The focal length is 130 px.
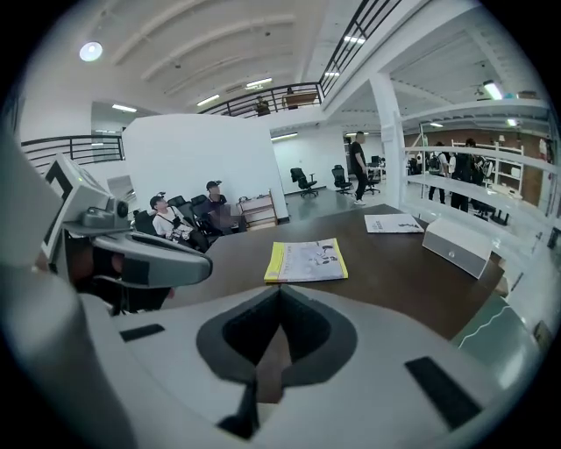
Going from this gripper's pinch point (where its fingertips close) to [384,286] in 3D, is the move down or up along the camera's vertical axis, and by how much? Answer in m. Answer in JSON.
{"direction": "down", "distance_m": 0.129}

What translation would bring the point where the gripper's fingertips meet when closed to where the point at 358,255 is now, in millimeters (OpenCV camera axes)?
(297, 72, 331)

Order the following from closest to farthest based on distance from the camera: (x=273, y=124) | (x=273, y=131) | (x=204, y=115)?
(x=204, y=115) < (x=273, y=124) < (x=273, y=131)

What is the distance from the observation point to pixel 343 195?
160.87 inches

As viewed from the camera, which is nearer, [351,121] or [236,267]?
[236,267]

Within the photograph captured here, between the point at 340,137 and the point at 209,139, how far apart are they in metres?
4.761

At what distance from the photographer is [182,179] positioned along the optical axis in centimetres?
237.8

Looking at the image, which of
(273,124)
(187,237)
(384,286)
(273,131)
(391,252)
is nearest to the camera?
(384,286)

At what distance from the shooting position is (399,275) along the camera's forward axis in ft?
0.986

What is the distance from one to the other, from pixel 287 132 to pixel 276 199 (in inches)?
129.65

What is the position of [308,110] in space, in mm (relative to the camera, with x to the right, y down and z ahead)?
(893, -3441, 3326)

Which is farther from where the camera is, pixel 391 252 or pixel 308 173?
pixel 308 173

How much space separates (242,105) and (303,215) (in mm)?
3922

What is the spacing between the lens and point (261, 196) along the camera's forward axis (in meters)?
2.586

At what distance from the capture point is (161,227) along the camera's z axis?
1.664 m

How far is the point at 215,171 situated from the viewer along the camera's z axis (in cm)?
241.3

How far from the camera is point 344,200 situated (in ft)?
12.089

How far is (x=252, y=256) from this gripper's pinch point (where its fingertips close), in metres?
0.513

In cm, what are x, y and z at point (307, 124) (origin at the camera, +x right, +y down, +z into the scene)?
(90.4, -324.2, 377.7)

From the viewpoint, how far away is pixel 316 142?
14.910ft

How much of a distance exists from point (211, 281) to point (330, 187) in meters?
5.425

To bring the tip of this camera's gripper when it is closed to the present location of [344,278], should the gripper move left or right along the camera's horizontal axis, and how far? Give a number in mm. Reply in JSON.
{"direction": "right", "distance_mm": 207}

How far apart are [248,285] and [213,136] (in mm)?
2899

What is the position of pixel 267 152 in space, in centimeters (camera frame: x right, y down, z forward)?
(-24.1, -137.5, 244.0)

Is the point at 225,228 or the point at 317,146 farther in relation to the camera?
the point at 317,146

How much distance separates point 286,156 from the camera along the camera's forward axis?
4.699 meters

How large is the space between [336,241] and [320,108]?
15.358 ft
